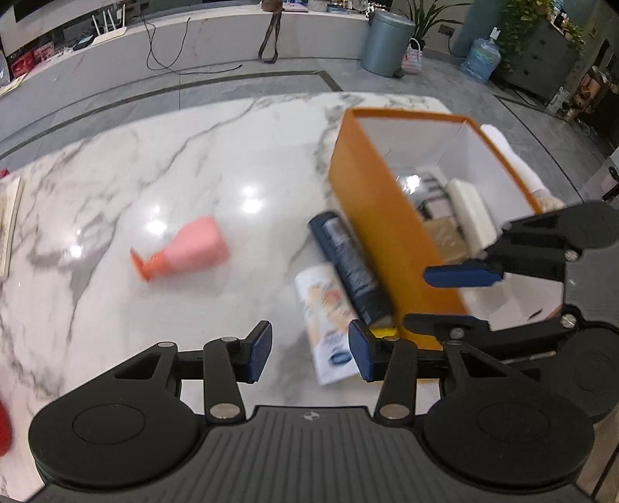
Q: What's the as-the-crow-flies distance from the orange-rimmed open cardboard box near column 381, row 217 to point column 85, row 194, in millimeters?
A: About 412 millimeters
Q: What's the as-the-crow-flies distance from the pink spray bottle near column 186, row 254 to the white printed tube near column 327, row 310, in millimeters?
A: About 149 millimeters
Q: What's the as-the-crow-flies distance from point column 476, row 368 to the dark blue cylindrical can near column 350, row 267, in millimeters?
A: About 221 millimeters
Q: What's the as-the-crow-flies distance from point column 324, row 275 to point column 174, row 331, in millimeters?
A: About 165 millimeters
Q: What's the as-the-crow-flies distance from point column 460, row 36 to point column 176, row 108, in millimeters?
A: About 2332 millimeters
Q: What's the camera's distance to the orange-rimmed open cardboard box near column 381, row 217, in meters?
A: About 0.28 meters
